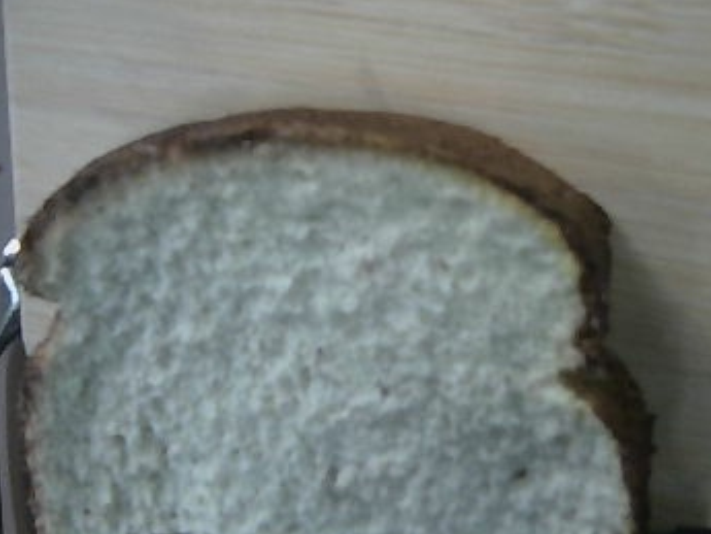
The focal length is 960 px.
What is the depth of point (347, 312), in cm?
13.8
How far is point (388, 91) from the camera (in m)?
0.141
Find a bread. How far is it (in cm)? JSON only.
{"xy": [324, 357], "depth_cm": 14.1}
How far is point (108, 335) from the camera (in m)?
0.152
